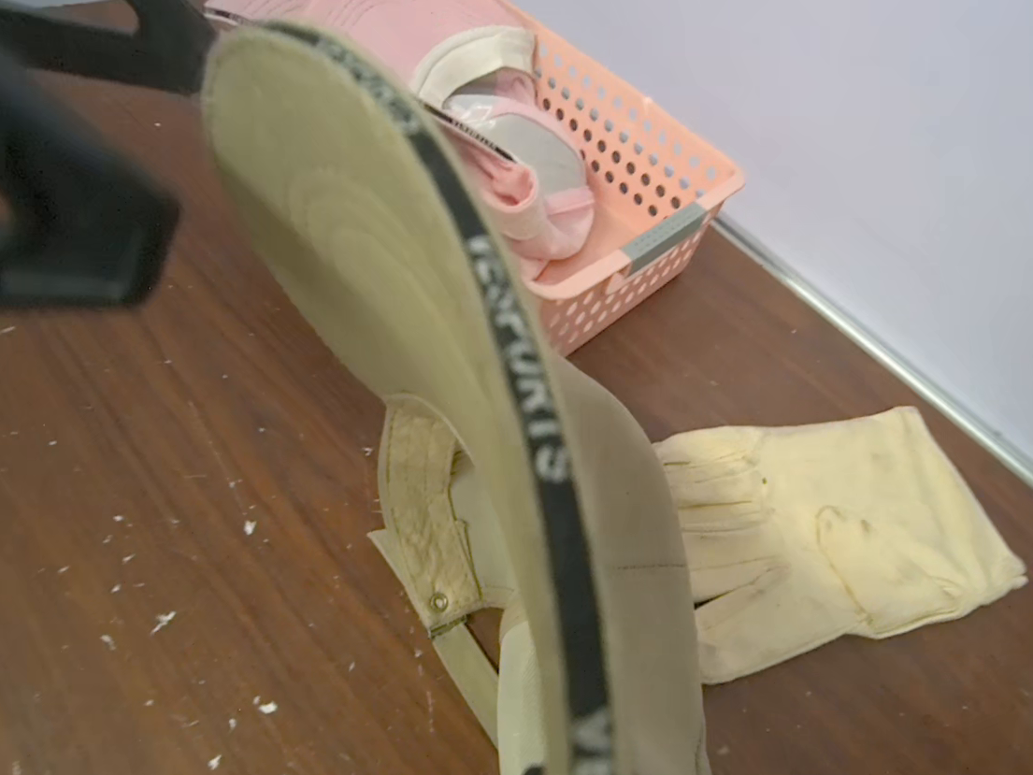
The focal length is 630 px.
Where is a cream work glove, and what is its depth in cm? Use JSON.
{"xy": [841, 537], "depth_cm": 38.5}
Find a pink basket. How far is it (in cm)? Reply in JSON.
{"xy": [661, 178], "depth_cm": 46.4}
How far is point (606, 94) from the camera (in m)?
0.468
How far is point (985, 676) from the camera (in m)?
0.365
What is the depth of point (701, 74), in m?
0.514
